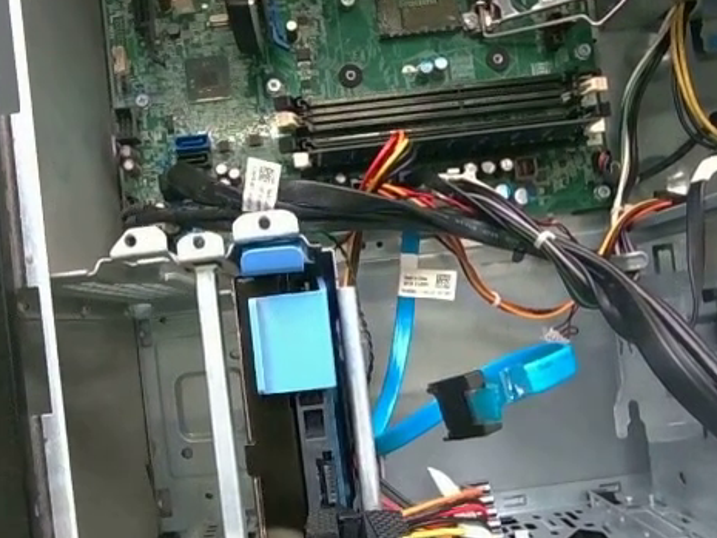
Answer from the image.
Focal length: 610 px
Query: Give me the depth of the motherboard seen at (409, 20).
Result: 31.9 centimetres
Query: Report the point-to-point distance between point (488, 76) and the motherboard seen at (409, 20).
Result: 4.9 centimetres
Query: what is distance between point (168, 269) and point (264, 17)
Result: 15.1 centimetres
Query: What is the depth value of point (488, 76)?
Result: 32.0 centimetres
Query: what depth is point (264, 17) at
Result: 28.1 centimetres
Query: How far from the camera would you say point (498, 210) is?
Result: 25.6 centimetres
